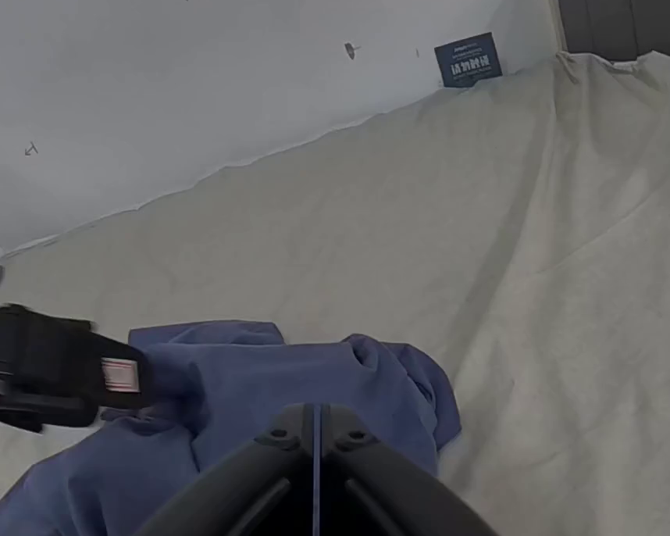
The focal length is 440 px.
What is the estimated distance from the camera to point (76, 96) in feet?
3.391

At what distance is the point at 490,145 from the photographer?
26.43 inches

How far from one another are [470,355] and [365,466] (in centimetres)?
30.1

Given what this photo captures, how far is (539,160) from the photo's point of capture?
0.570 metres

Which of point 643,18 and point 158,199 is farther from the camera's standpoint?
point 158,199

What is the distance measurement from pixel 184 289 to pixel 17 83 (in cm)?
97.2

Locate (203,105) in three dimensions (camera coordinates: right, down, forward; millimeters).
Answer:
(-352, -430, 1092)

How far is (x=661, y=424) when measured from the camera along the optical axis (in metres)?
0.244

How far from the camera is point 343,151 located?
2.954 ft

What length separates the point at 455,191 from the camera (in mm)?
590

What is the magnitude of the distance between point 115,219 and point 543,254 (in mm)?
971

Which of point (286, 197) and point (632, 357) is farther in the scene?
point (286, 197)

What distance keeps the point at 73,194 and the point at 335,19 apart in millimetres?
917

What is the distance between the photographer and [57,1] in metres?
0.890

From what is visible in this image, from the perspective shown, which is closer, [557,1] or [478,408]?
[478,408]

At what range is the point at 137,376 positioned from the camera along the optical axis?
0.250 metres

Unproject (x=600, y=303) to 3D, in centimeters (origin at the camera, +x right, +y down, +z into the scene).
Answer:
(23.3, 3.7, 34.8)

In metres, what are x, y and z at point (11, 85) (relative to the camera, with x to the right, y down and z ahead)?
(-0.945, -0.504, 0.985)

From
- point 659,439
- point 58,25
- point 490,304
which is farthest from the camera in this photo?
point 58,25

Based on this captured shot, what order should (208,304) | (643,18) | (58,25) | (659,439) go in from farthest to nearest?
(58,25) → (643,18) → (208,304) → (659,439)

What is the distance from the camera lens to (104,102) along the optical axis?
1053mm

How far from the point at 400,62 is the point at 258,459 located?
1178 mm

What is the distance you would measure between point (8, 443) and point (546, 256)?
641 mm
